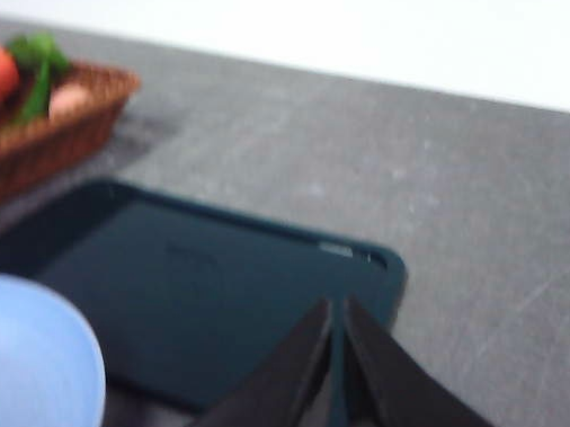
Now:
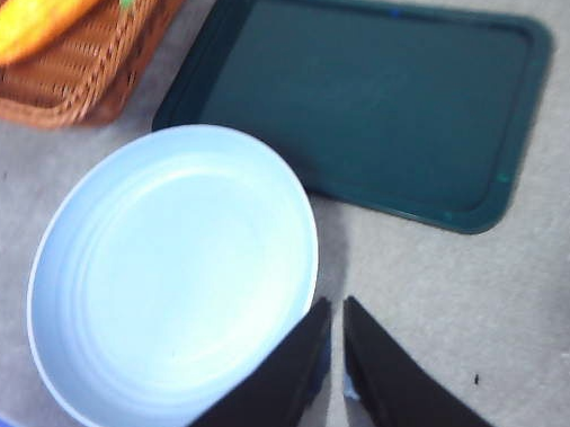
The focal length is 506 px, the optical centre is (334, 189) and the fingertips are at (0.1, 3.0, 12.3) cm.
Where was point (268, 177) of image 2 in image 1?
[65, 346]
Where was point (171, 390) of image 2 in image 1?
out of view
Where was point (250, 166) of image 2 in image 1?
[52, 331]
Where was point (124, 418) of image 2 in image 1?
out of view
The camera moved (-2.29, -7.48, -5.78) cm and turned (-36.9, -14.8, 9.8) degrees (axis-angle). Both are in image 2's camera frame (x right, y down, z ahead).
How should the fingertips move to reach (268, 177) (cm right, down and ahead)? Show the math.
Same point in image 1: (65, 346)
Lens distortion: small
Without the rotation = (65, 346) rotated by (36.9, 14.8, -9.8) degrees = (219, 39)
Shift in y = 39 - 177 = -138 px
Pixels from centre = 39 - 189 = -150 px
Depth = (focal length × move down - pixels from centre × move ahead) / shift = (506 × (-7.48) - (-150) × (-5.78)) / (-138) = (-3784.88 - 867) / (-138) = -4651.88 / (-138) = 33.7 cm
Right of the camera = (x - centre x) × depth / focal length = (268 - 334) × 33.7 / 506 = -4.4 cm
Down from the camera = (y - centre y) × depth / focal length = (177 - 189) × 33.7 / 506 = -0.8 cm
From the fingertips = (right, down, depth) - fingertips = (-4.4, -0.8, 33.7) - (0.1, 3.0, 12.3) = (-4.5, -3.8, 21.4) cm
Would the fingertips close on that exact spot? no
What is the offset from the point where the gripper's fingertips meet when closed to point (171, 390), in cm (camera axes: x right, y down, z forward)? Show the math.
Same point in image 1: out of view, so can't triangulate
Depth ≈ 30.7 cm
Right of the camera = (x - centre x) × depth / focal length = (171 - 334) × 30.7 / 506 = -9.9 cm
Down from the camera = (y - centre y) × depth / focal length = (390 - 189) × 30.7 / 506 = 12.2 cm
From the fingertips = (right, down, depth) - fingertips = (-9.9, 12.2, 30.7) - (0.1, 3.0, 12.3) = (-10.0, 9.2, 18.4) cm
Would the fingertips close on that exact spot? no
